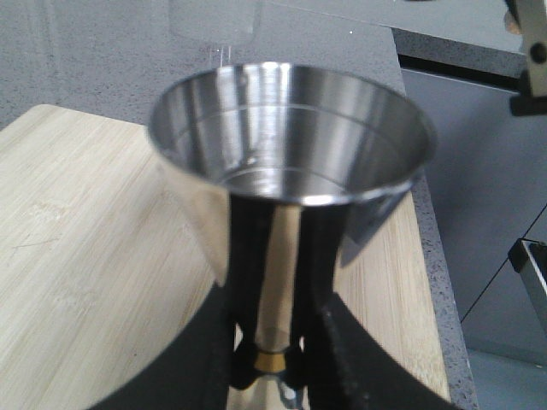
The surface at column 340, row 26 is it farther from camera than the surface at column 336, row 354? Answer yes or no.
Yes.
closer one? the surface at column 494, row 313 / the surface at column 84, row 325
surface at column 84, row 325
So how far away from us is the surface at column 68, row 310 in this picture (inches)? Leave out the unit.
7.2
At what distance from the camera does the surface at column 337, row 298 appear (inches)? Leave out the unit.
3.8
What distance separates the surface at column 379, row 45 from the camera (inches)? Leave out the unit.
23.7
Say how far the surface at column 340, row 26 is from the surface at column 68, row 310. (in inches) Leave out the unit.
22.7
